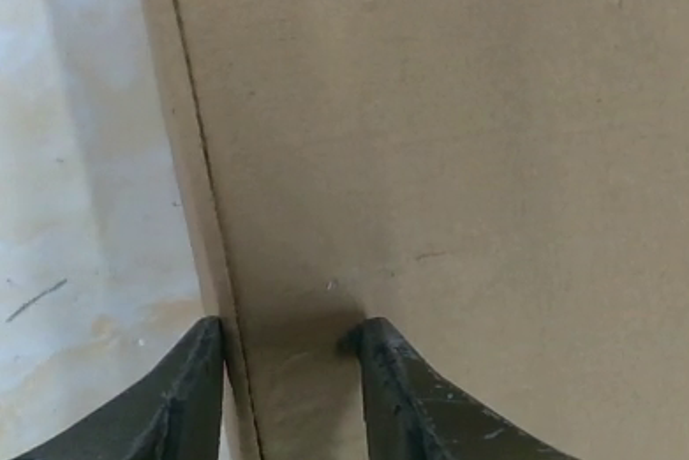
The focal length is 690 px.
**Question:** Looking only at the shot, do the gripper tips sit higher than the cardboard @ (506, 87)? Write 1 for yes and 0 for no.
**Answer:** 0

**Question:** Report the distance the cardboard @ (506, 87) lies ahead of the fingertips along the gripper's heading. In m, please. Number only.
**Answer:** 0.045

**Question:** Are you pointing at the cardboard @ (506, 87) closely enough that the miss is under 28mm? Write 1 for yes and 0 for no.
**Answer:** 0

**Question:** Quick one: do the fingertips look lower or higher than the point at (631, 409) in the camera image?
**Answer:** higher

